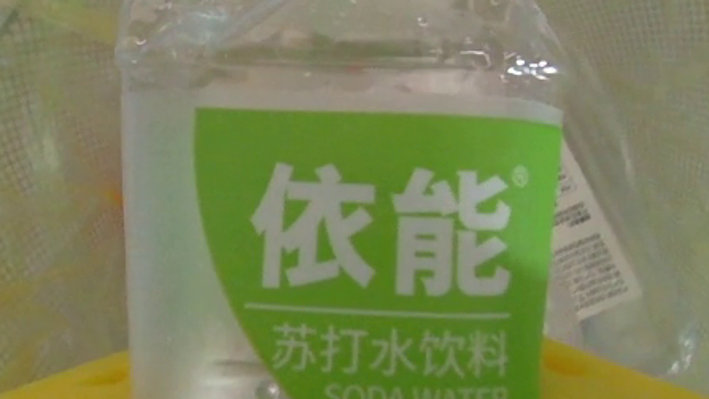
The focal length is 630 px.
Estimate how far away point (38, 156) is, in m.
0.198
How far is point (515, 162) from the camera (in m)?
0.067
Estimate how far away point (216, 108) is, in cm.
6.6
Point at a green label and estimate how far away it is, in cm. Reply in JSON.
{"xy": [379, 240], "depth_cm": 6.5}
